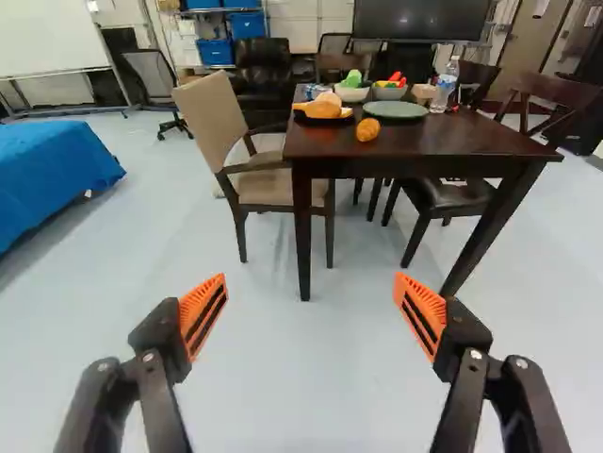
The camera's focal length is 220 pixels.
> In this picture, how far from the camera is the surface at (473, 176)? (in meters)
0.649 m
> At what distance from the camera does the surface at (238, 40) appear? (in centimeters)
275.1 cm
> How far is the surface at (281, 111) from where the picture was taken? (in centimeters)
281.9 cm
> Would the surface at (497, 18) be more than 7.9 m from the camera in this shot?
nope
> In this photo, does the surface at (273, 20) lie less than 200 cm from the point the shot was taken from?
nope
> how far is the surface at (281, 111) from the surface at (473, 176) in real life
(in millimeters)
2696 mm
